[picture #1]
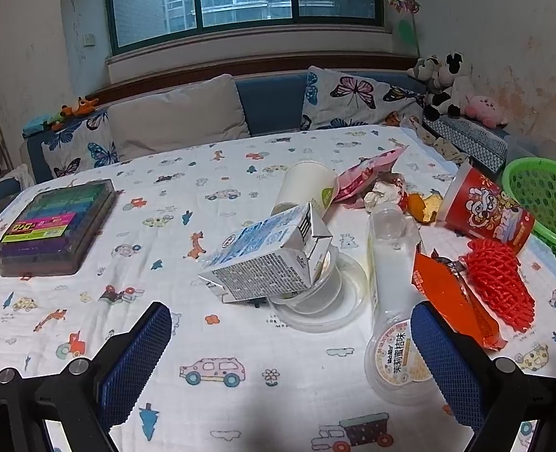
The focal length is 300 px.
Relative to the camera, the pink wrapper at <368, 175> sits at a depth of thirty-four centimetres.
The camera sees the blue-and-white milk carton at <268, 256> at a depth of twenty-one centimetres.
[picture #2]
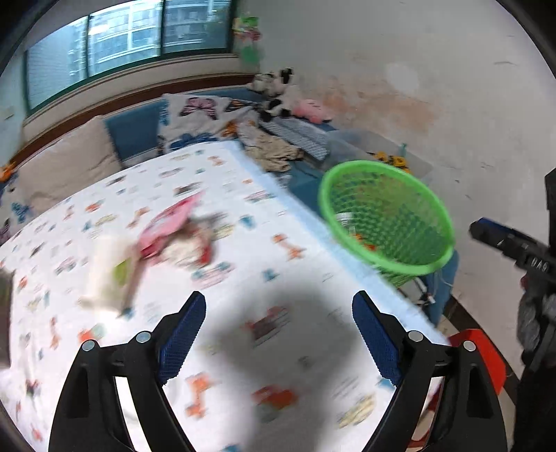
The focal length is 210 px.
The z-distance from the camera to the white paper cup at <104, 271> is eighteen centimetres.
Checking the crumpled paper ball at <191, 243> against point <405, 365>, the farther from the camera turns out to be the crumpled paper ball at <191, 243>.
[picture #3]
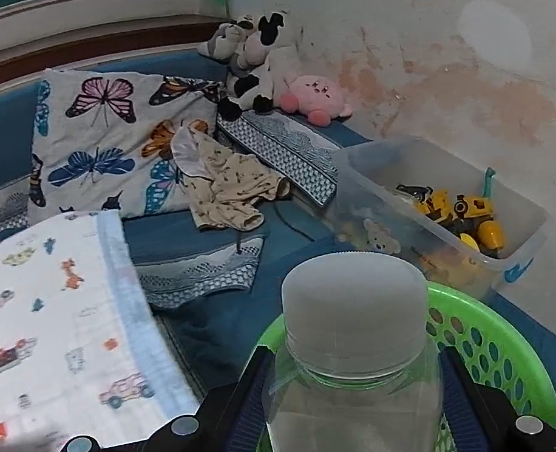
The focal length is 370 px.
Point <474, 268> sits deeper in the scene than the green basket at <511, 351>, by thirty-one centimetres.
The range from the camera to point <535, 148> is sixty-seven centimetres.
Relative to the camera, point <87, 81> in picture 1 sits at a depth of one hundred thirty-seven centimetres.
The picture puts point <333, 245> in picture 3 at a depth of ninety-three centimetres.
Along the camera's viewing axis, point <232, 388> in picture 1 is twenty centimetres out.
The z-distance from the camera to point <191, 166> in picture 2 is forty-three centimetres.
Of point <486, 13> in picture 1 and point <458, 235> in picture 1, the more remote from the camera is point <486, 13> in picture 1.
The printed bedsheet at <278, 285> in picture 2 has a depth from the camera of twenty-five centimetres.
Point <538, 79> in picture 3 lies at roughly sixty-one centimetres from the camera.
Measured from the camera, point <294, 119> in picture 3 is one hundred ten centimetres away.
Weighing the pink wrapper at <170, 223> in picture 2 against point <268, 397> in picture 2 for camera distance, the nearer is point <268, 397> in picture 2.
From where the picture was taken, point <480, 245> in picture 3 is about seventy-one centimetres away.
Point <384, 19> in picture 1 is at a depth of one hundred seventy-seven centimetres.
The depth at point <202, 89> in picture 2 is one hundred fourteen centimetres.
